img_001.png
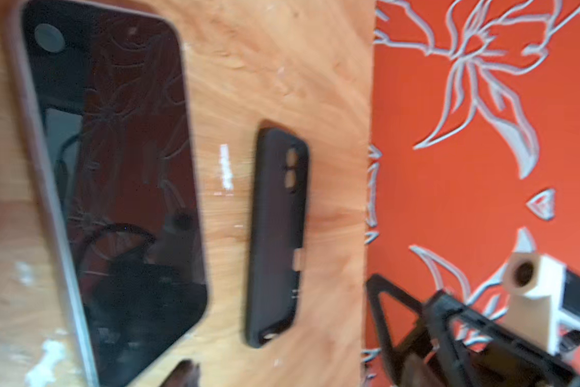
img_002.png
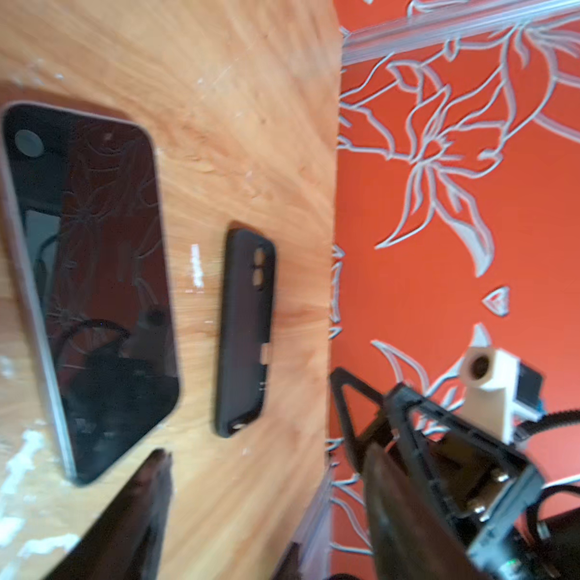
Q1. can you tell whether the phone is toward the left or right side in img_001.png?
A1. Left.

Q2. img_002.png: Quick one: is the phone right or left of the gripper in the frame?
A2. Left.

